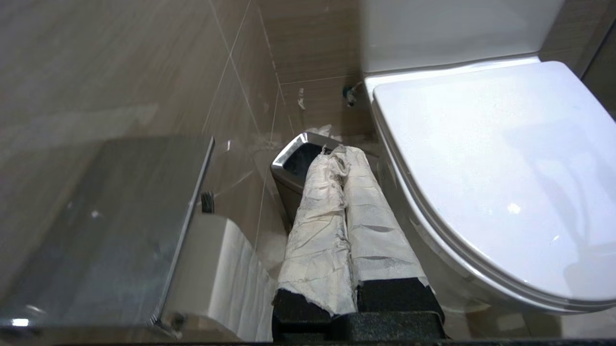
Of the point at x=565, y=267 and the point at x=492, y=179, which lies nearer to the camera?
the point at x=565, y=267
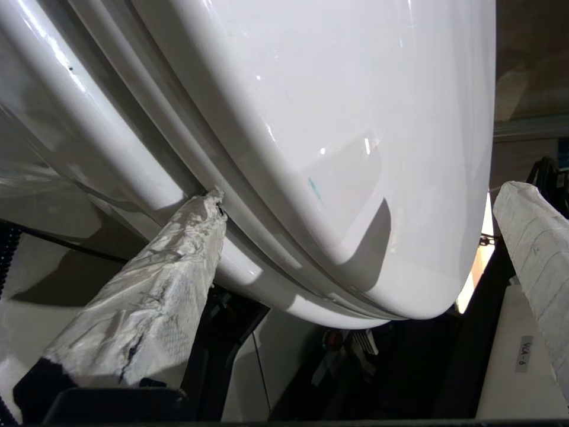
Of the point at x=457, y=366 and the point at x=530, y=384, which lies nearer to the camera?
the point at x=530, y=384
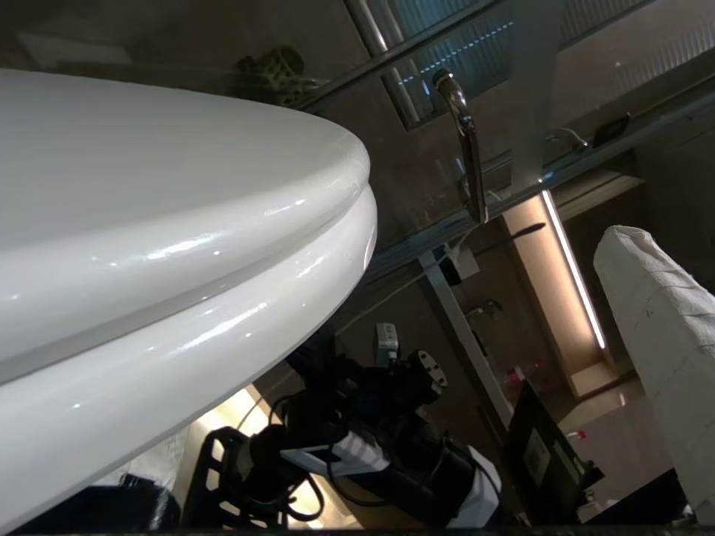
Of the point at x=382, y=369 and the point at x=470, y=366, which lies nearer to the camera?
the point at x=382, y=369
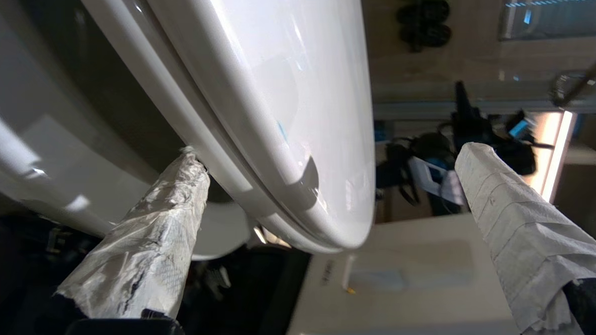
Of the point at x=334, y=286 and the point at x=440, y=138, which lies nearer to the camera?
the point at x=334, y=286
